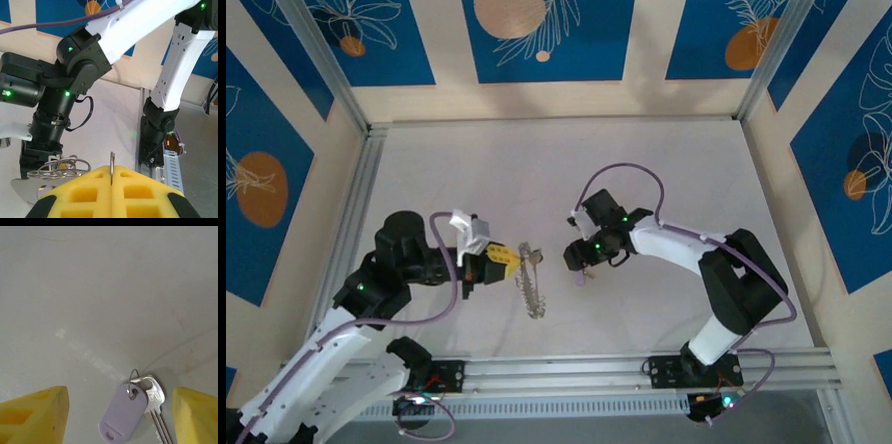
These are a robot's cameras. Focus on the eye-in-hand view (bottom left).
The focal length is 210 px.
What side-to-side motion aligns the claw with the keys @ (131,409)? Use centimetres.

0.8 cm right

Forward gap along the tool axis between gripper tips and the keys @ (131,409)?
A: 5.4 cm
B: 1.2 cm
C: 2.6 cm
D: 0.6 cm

C

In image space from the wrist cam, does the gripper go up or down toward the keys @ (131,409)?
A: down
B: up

A

